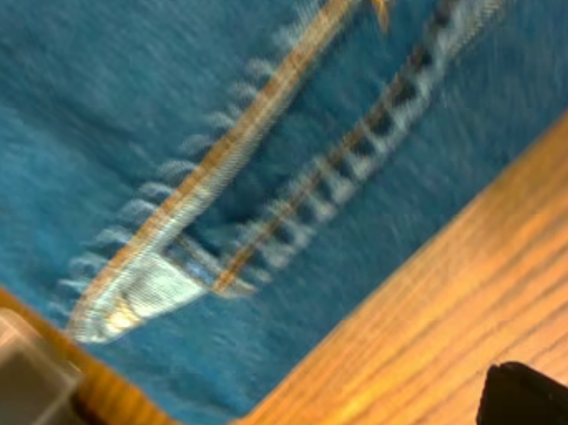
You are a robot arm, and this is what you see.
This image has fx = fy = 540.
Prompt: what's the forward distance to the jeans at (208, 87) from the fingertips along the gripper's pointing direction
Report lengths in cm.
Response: roughly 10.8cm

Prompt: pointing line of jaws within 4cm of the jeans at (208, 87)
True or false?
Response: true

